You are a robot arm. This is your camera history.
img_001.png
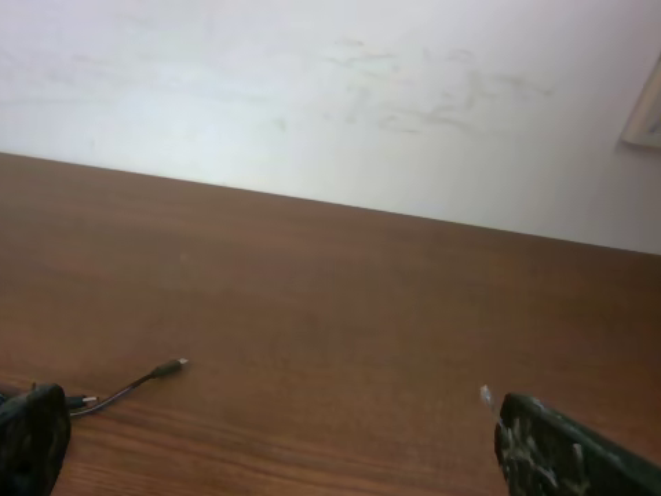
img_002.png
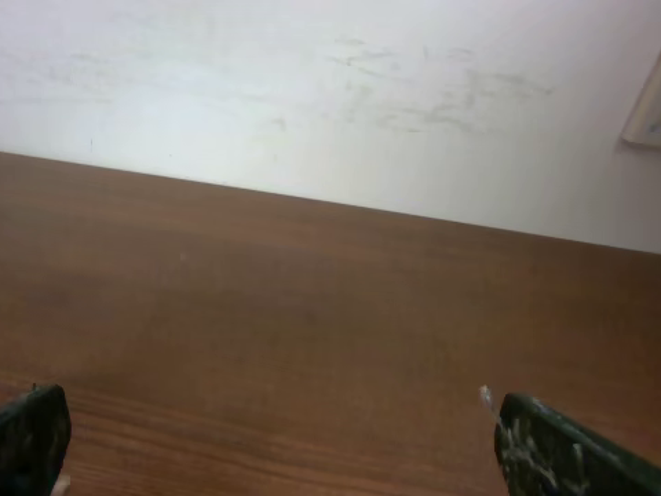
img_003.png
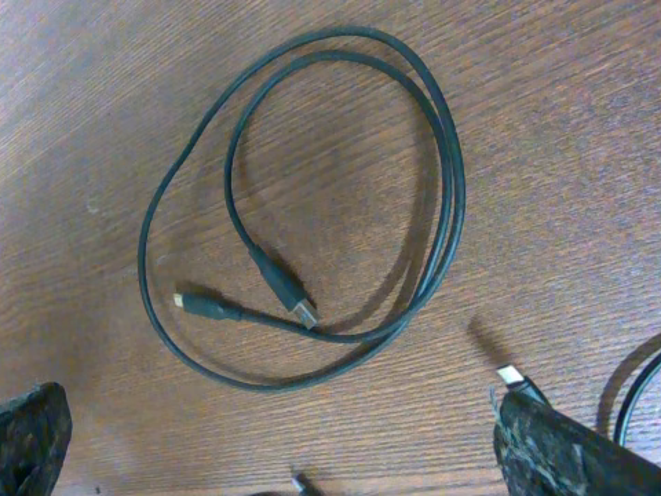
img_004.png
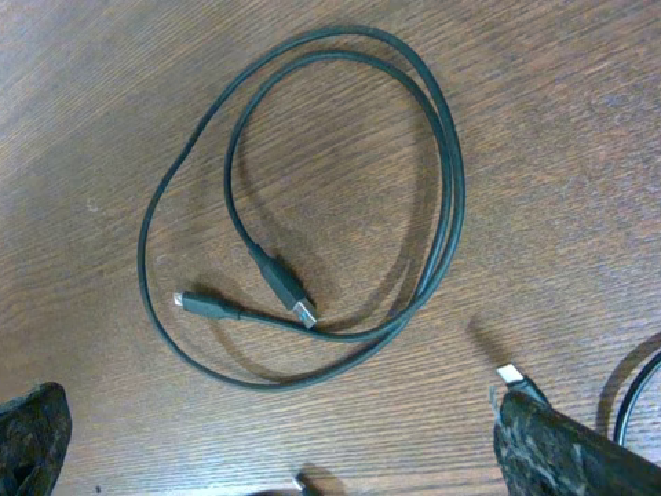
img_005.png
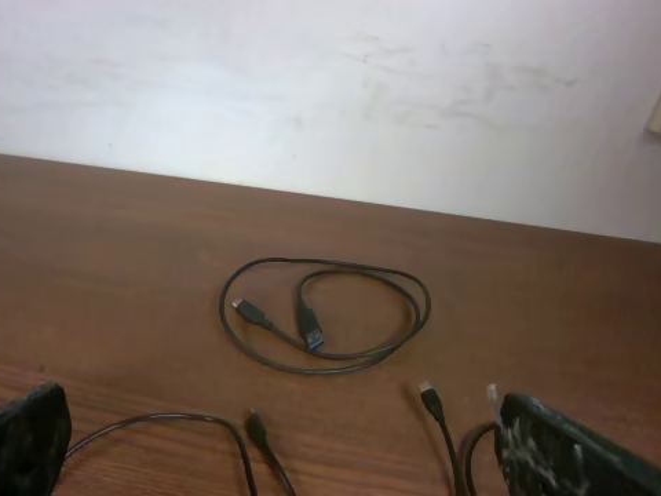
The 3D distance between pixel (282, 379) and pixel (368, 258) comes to 8.1 in.
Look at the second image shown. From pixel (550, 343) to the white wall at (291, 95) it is 15.8 in.
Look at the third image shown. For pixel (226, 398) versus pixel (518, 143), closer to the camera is pixel (518, 143).
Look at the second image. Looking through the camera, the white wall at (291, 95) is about 22.3 in away.
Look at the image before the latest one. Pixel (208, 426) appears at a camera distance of 9.8 in.
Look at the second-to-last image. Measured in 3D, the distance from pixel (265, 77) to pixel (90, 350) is 8.2 in.
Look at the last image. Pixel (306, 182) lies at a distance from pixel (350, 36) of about 7.7 in.
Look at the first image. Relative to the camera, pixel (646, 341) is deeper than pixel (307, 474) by 7.6 in.
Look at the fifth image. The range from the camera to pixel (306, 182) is 24.8 in.
